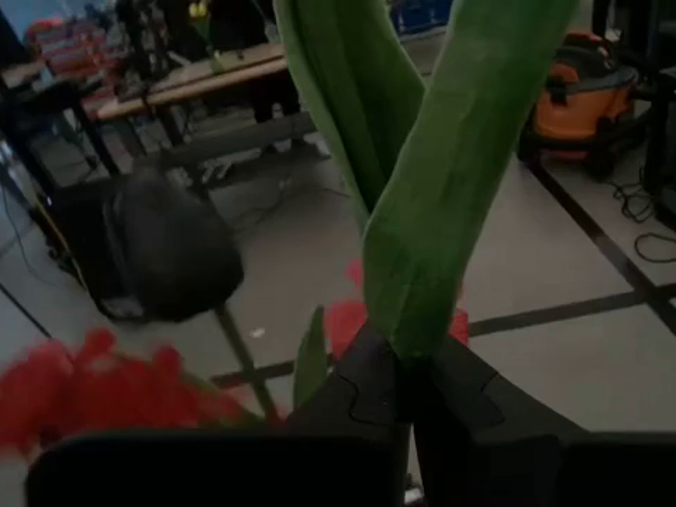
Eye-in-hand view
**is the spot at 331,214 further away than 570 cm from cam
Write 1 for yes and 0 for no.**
0

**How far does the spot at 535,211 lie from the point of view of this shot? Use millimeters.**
2158 mm

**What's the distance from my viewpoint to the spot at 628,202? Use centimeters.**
201.8 cm

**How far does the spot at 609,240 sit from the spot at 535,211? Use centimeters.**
38.9 cm

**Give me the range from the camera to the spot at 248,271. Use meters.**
2.331 m

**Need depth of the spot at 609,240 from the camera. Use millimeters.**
1841 mm

